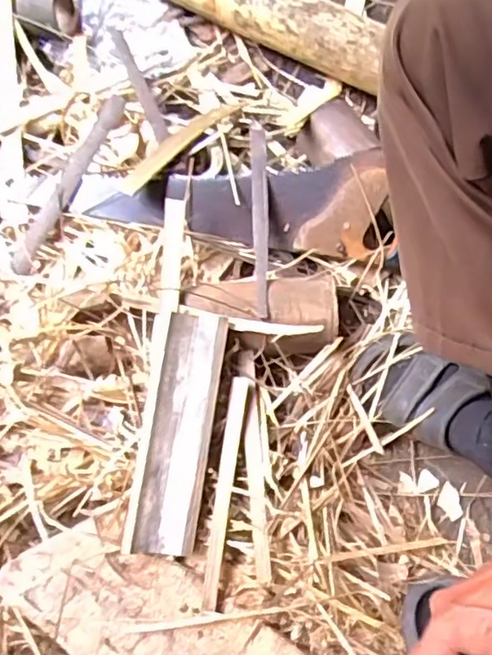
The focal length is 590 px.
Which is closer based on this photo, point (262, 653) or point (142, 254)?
point (262, 653)

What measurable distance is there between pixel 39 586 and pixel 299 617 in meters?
0.24

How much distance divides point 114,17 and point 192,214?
1.144ft

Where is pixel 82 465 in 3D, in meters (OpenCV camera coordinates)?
(-0.154, 0.138, 0.609)

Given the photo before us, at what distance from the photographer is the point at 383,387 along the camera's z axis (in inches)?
24.27

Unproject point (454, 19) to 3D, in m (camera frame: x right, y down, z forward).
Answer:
(0.118, -0.171, 0.325)

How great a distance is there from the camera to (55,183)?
71.1 cm

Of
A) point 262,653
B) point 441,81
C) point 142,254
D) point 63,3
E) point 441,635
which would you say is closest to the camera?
point 441,81

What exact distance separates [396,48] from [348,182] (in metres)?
0.30

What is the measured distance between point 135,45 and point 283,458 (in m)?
0.58

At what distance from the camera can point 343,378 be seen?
623 mm

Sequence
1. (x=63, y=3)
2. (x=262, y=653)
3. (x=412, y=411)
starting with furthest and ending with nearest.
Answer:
(x=63, y=3) > (x=412, y=411) > (x=262, y=653)

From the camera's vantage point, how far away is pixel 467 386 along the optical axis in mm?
583

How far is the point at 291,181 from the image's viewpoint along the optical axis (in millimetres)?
678

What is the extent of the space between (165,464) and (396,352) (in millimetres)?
264

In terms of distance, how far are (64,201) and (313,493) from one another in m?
0.42

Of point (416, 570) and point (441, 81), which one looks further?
point (416, 570)

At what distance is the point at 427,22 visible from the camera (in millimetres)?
332

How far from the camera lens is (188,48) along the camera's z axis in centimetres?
83.4

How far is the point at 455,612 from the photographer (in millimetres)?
382

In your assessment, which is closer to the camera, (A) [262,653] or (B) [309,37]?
(A) [262,653]

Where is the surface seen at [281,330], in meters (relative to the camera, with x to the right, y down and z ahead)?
(0.039, 0.005, 0.592)

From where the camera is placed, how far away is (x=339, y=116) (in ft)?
2.23
